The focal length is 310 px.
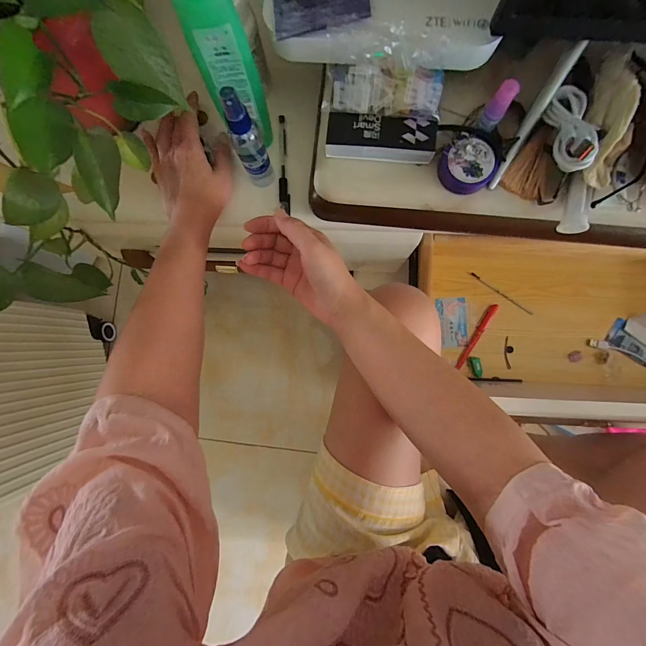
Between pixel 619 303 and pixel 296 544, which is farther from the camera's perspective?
pixel 619 303

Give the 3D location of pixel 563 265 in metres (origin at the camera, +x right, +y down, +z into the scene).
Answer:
(0.402, -0.095, 0.520)

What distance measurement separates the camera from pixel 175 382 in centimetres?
28.0

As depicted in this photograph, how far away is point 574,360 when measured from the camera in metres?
0.55

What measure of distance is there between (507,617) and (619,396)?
0.52m

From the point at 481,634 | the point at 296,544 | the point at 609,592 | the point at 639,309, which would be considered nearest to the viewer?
the point at 609,592

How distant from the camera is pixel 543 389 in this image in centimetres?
56.6

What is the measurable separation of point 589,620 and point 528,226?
31.3 cm

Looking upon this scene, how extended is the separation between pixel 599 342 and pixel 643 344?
0.261ft

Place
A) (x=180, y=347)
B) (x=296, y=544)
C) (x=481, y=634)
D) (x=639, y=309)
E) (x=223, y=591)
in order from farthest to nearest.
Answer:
(x=223, y=591), (x=639, y=309), (x=296, y=544), (x=180, y=347), (x=481, y=634)

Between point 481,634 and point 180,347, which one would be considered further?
point 180,347

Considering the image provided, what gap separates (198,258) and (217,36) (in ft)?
0.64

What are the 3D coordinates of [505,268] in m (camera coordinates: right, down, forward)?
(0.314, -0.093, 0.536)

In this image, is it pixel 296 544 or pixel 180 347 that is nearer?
pixel 180 347

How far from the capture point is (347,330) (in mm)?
305

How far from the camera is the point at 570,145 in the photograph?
10.19 inches

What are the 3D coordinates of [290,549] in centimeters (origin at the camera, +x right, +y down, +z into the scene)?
(-4.2, 29.5, 40.5)

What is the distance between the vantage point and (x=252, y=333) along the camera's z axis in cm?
81.2

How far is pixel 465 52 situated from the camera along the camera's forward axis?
27.6cm

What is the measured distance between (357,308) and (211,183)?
9.05 inches

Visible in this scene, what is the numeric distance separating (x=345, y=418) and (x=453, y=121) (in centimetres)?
33.7

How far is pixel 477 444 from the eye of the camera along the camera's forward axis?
0.25 m

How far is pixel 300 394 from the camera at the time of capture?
2.608ft
